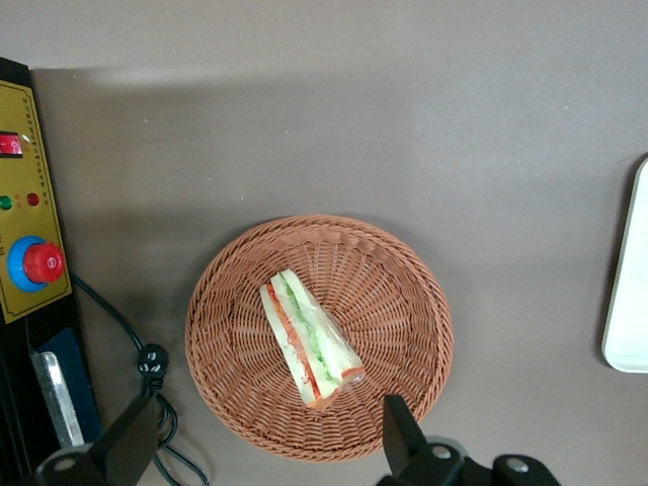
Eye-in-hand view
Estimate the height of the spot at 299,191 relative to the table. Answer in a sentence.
It's 0.0 centimeters up.
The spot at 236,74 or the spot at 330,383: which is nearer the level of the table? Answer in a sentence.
It's the spot at 236,74.
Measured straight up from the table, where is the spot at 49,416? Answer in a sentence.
It's 9.2 centimeters up.
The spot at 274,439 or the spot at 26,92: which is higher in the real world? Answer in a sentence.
It's the spot at 274,439.
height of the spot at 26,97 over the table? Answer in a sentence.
It's 2.5 centimeters up.
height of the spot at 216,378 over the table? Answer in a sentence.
It's 4.1 centimeters up.
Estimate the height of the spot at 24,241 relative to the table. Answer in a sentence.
It's 7.7 centimeters up.
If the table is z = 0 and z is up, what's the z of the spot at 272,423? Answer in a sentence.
Its height is 3.5 centimeters.
